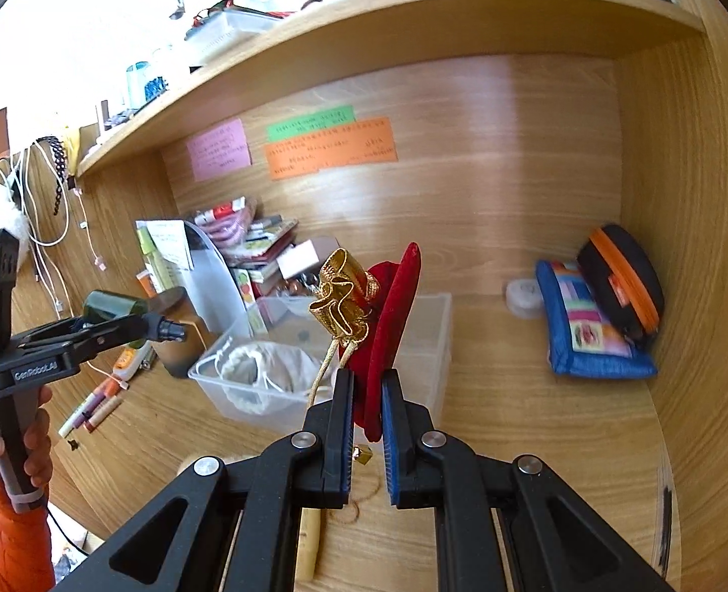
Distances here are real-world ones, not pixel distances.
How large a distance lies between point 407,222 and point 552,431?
0.331 metres

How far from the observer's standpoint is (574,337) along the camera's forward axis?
25.1 cm

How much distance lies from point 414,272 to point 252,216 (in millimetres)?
410

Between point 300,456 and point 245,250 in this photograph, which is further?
point 245,250

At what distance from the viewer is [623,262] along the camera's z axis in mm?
230

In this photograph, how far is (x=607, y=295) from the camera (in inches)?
9.73

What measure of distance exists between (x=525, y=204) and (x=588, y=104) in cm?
17.2

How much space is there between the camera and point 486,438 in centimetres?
25.0

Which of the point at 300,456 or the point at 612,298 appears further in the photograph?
the point at 612,298

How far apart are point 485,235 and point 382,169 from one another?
17.1 cm

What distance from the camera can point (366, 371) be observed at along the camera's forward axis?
115mm

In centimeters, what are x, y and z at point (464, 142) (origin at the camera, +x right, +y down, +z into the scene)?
(12.9, -19.9, 35.3)

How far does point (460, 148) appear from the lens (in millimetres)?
359

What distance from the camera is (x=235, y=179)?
48.8 centimetres

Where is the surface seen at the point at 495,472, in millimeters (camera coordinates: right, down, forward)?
(34, 45, 66)

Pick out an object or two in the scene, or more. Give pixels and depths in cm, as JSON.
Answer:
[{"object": "red velvet pouch", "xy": [392, 320], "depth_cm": 11.2}, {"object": "pale cloth bag", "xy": [266, 372], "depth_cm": 28.6}]

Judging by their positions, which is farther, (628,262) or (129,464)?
(129,464)

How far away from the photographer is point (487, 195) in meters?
0.381
